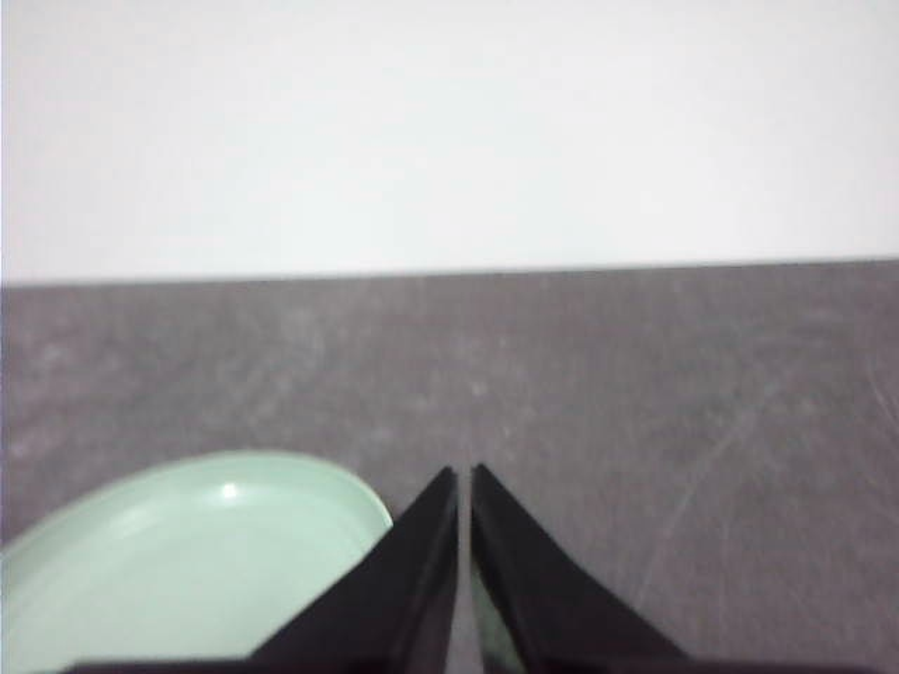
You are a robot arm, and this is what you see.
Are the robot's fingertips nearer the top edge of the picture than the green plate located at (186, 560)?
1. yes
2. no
1. yes

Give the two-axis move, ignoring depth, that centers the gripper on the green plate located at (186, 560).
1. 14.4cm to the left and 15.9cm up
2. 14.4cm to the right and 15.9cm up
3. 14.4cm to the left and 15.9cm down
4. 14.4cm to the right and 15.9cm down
3. 14.4cm to the left and 15.9cm down

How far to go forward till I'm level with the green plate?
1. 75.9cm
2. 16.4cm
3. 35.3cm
2. 16.4cm

